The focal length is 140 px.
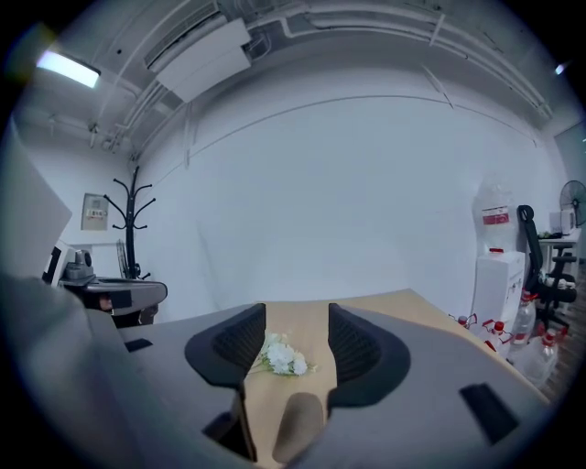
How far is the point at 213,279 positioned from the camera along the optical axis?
3.608ft

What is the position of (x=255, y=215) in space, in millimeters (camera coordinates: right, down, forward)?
(-295, -136, 1003)

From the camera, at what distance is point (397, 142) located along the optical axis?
2.480 feet

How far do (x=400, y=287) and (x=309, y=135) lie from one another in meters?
1.25

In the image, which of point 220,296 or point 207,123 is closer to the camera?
point 220,296

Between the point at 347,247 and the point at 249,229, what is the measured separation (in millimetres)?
700

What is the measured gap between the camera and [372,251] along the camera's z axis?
793 mm

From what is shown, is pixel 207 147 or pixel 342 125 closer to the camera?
pixel 342 125

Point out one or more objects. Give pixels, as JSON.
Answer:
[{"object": "coat rack", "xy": [131, 228]}]

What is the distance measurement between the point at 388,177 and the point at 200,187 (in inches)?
62.41

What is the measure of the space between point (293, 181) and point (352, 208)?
0.44 meters

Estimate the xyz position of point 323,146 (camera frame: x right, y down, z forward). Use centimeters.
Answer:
(20.7, -63.3, 89.2)

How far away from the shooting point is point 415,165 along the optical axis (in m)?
0.73

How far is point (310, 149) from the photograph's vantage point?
36.01 inches

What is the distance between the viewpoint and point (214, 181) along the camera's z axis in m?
1.12

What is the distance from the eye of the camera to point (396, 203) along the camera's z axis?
0.76m

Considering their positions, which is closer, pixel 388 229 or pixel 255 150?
pixel 388 229

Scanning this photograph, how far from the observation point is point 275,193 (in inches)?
38.14
